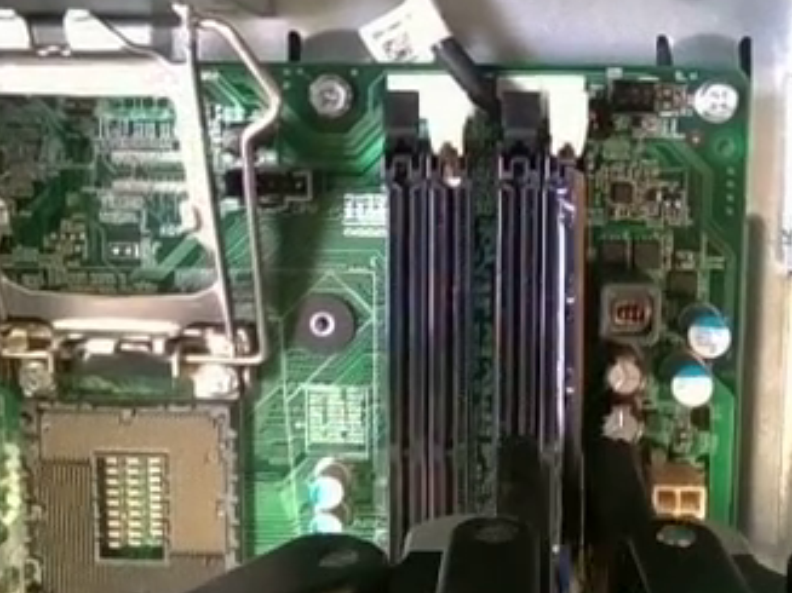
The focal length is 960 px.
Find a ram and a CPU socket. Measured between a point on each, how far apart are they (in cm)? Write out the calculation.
Ram: at (563, 342), depth: about 16.6 cm
CPU socket: at (134, 499), depth: about 18.8 cm
Offset in the image plane: about 9.0 cm
Depth offset = 18.8 - 16.6 = 2.2 cm
Distance = sqrt(offset in the image plane^2 + depth offset^2) = sqrt(9.0^2 + 2.2^2) = 9.3 cm
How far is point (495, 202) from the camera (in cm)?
16.7
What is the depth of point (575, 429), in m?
0.165
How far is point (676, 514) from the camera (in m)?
0.175
